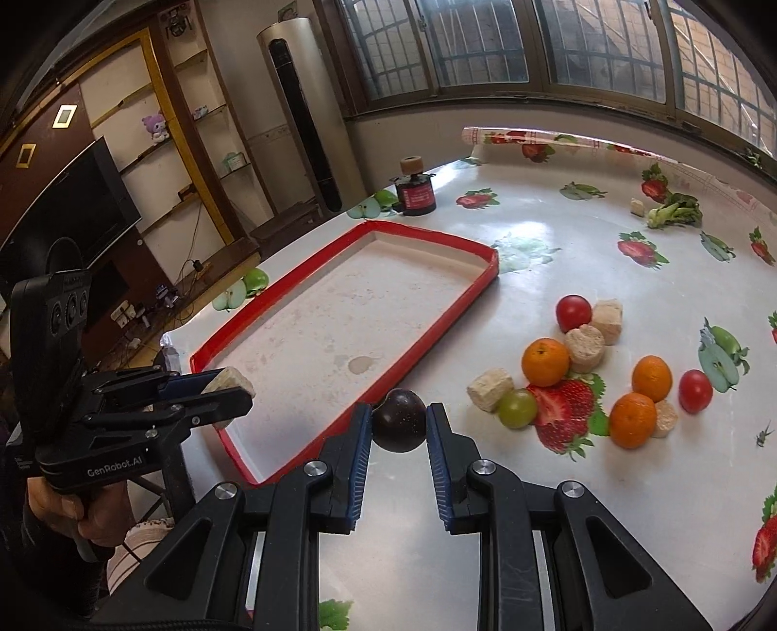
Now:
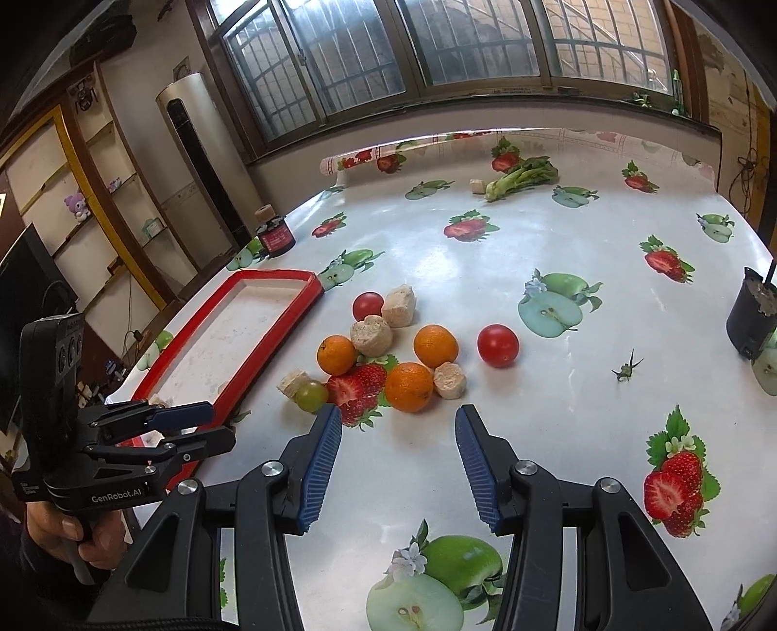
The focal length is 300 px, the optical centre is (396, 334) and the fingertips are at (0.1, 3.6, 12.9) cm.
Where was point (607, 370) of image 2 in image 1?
[752, 434]
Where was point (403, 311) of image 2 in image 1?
[618, 330]
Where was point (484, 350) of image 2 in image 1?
[686, 393]
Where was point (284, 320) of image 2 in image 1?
[464, 300]
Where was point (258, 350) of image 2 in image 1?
[432, 330]
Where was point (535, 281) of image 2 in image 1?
[706, 331]
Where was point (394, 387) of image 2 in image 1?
[631, 419]
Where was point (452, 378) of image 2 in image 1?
[669, 418]
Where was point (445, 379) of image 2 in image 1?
[663, 418]
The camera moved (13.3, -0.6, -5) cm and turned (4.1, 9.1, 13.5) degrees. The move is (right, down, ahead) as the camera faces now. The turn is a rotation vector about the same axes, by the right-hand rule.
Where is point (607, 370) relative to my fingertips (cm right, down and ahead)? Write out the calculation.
Match in image 1: (752, 434)
Lens distortion: too large to triangulate
Estimated depth ≈ 18.8 cm
Right of the camera ≈ 16.3 cm
Down from the camera ≈ 2.8 cm
From the fingertips = (right, down, depth) - fingertips = (16.3, 2.8, 18.8) - (0.1, 3.6, 12.9) = (16.2, -0.8, 5.9) cm
Would closing now pinch that exact spot? no
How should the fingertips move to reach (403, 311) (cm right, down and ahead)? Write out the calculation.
Match in image 1: (618, 330)
Lens distortion: too large to triangulate
Estimated depth ≈ 26.6 cm
Right of the camera = (x - centre x) · depth / focal length = (403 - 396) · 26.6 / 300 = 0.6 cm
Down from the camera = (y - centre y) · depth / focal length = (311 - 334) · 26.6 / 300 = -2.0 cm
From the fingertips = (right, down, depth) - fingertips = (0.6, -2.0, 26.6) - (0.1, 3.6, 12.9) = (0.5, -5.6, 13.7) cm
Would closing now pinch that exact spot? no
